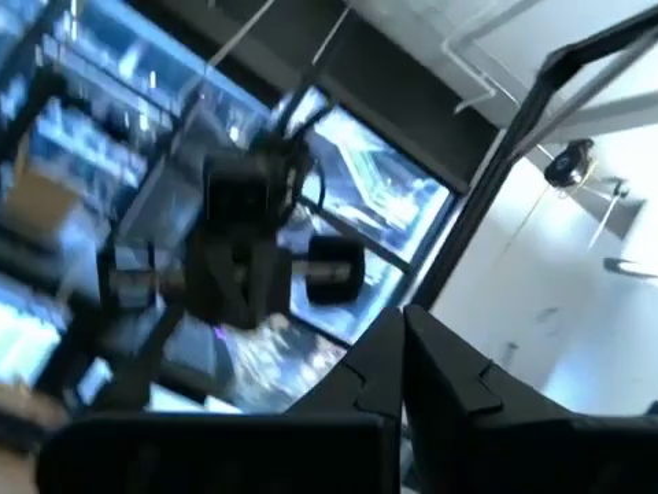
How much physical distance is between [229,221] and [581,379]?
11.482ft

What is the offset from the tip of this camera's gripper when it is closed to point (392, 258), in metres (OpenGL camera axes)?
(0.515, -0.077, -3.557)

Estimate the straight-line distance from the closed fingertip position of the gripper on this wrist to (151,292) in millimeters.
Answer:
259

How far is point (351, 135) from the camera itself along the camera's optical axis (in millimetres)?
3518

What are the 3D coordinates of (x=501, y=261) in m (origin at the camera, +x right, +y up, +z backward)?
(1.336, -0.112, -3.352)

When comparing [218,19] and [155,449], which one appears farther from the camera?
[218,19]

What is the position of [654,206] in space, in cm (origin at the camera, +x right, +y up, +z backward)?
(233.2, 29.1, -299.4)

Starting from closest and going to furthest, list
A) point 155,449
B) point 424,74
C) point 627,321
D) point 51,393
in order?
point 155,449, point 51,393, point 627,321, point 424,74

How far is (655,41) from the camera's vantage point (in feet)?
2.02

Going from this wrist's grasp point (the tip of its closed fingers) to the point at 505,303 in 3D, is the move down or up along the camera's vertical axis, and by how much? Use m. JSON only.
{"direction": "down", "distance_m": 0.427}

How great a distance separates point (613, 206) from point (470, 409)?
3869 mm

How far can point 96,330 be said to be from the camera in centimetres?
104.0

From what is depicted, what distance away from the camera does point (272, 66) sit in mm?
3238

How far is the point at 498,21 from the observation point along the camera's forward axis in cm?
258.0

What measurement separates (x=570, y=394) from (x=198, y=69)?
11.579 ft

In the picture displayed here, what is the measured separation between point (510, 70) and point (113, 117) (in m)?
2.59

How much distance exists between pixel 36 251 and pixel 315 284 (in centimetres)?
97.3

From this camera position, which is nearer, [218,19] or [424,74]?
[218,19]

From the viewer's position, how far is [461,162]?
3.54 m

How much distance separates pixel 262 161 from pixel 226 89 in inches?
123.51

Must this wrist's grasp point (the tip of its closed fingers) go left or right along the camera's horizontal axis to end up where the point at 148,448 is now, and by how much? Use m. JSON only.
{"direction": "left", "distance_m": 0.033}

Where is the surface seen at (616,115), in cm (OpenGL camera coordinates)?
(177.7, 81.2, -261.1)

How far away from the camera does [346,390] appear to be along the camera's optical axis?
0.215 ft

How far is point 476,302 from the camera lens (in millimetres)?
3361

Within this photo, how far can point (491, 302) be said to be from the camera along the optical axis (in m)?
3.38

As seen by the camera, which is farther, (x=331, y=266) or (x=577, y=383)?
(x=577, y=383)

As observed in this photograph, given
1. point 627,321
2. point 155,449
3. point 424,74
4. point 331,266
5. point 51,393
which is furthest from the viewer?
point 424,74
